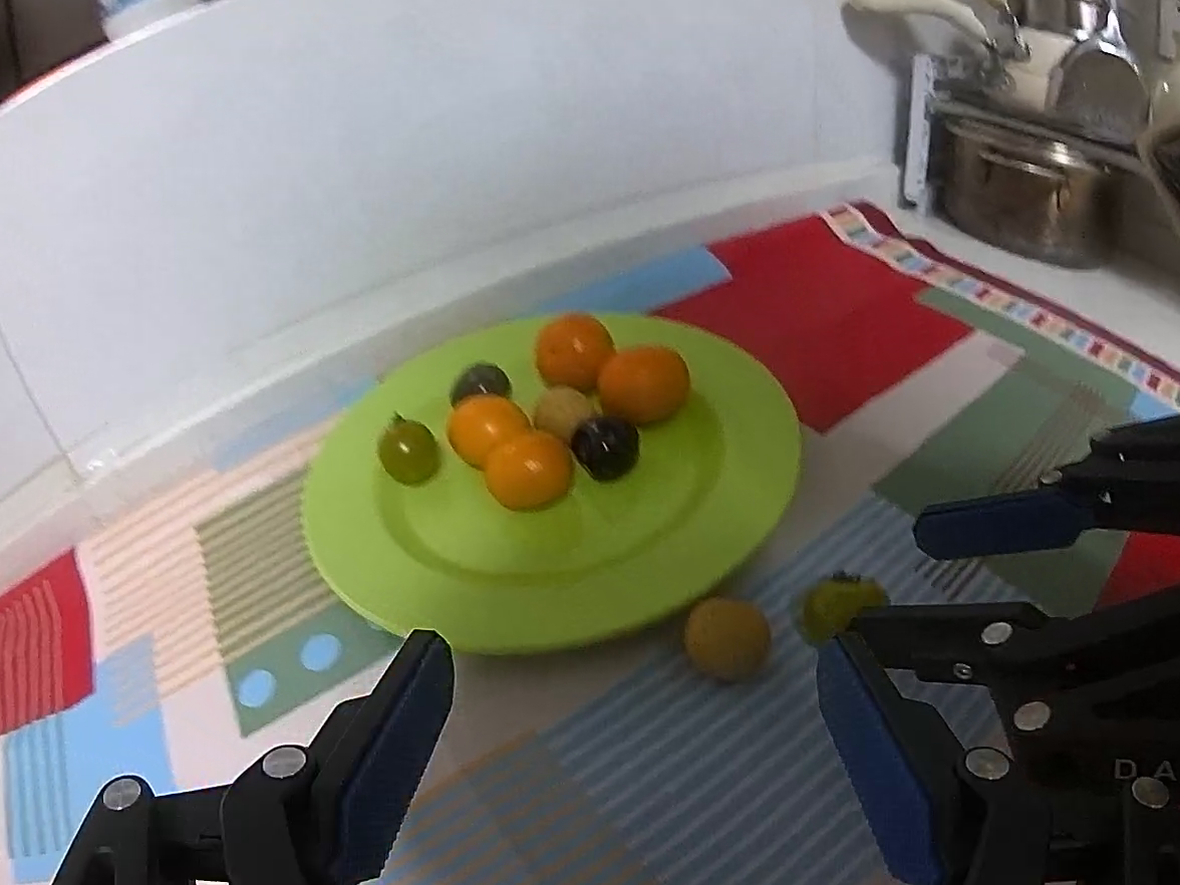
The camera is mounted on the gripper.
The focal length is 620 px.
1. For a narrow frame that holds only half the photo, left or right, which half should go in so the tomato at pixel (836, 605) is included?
right
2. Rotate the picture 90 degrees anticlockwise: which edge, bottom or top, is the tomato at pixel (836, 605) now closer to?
top
